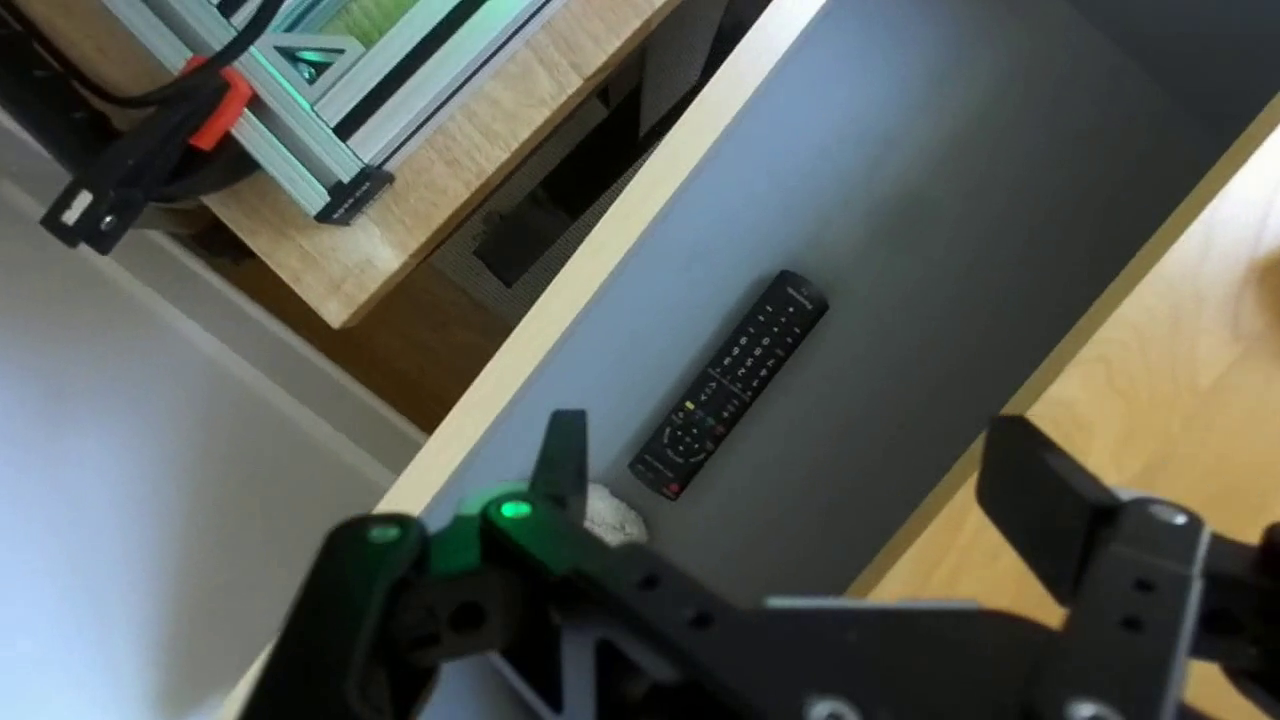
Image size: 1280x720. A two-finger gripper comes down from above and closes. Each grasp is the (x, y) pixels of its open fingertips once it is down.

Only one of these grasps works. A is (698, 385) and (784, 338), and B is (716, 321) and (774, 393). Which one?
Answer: B

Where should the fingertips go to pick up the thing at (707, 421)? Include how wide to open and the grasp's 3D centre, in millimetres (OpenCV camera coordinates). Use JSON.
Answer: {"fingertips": [[691, 357], [757, 407]], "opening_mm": 70, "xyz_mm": [67, 17, 614]}

